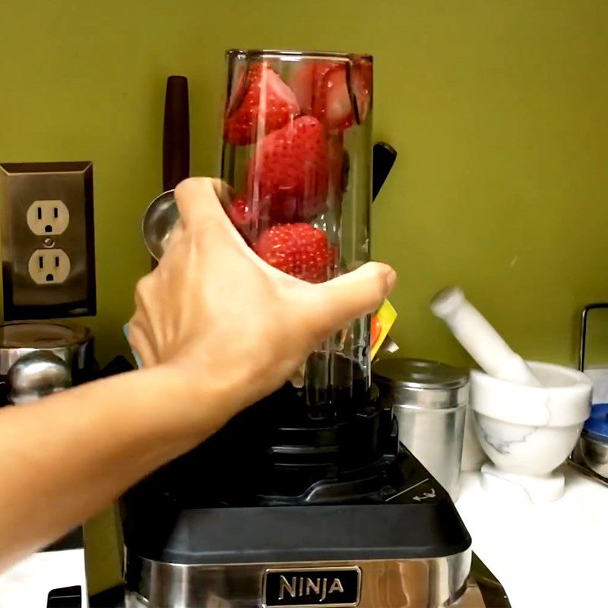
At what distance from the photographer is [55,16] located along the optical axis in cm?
81

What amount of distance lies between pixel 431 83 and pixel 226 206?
0.41 meters

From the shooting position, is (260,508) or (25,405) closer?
(25,405)

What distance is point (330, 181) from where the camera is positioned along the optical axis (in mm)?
607

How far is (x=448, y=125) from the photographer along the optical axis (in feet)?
3.07

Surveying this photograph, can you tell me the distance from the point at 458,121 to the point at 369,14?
0.15 metres

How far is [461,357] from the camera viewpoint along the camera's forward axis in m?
0.99

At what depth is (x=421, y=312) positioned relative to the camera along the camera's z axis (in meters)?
0.97

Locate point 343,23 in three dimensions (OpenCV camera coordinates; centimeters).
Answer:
(4, -29, 88)

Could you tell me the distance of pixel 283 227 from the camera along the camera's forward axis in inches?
22.5

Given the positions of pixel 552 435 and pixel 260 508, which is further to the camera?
pixel 552 435

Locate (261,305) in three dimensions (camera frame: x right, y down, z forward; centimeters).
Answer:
(-2, 0, 49)

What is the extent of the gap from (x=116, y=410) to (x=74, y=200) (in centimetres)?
44

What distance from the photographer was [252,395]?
1.61 feet

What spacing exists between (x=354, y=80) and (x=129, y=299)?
38 centimetres

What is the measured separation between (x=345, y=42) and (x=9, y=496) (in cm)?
62

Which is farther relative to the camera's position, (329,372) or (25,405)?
(329,372)

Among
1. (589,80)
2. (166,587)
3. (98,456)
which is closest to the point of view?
(98,456)

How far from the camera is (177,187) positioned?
60cm

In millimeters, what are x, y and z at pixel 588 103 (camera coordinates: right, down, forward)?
(327, -230, 975)

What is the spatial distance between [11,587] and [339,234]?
13.8 inches

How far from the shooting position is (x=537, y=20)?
3.08 feet

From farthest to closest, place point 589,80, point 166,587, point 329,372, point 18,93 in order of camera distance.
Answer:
point 589,80
point 18,93
point 329,372
point 166,587
